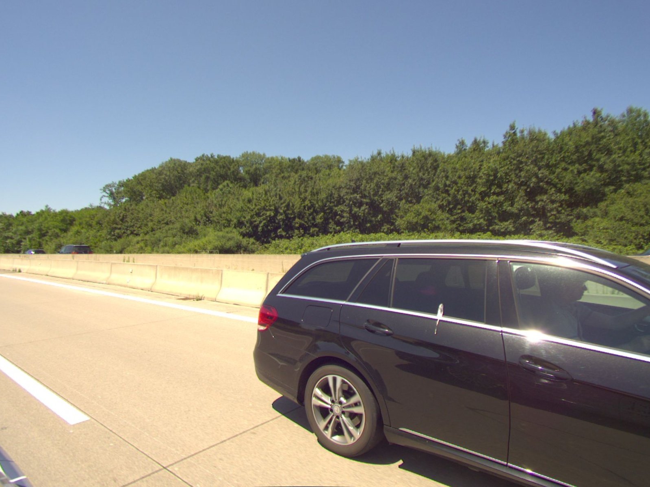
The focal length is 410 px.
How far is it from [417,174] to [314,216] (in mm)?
16148

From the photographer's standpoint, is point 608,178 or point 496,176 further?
point 496,176

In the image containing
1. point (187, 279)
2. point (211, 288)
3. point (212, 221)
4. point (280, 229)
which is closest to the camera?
point (211, 288)

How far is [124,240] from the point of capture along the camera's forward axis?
66477 millimetres

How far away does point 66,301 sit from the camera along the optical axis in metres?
10.7

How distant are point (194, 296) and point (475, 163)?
48379 mm

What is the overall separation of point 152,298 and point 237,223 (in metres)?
45.6

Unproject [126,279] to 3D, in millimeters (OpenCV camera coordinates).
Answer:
(-7074, 1235, 14152)

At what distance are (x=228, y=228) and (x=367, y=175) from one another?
21357mm

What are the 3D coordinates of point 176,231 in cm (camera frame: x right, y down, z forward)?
(-2134, -174, 5709)

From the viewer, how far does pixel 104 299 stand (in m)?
11.1

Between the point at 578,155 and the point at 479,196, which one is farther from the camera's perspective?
the point at 479,196

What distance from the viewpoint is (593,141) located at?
4335 cm

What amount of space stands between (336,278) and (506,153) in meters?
50.7

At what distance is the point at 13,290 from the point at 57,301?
4.84 meters

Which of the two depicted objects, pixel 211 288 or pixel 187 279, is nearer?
pixel 211 288

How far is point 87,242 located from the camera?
77364 mm

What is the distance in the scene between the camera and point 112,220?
243 feet

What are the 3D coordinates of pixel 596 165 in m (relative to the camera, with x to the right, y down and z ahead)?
(27.22, -7.60, 42.06)

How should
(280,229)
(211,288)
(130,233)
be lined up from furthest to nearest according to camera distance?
(130,233)
(280,229)
(211,288)

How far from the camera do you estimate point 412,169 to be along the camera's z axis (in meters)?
55.8

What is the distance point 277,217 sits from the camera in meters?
57.2

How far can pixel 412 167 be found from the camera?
2209 inches
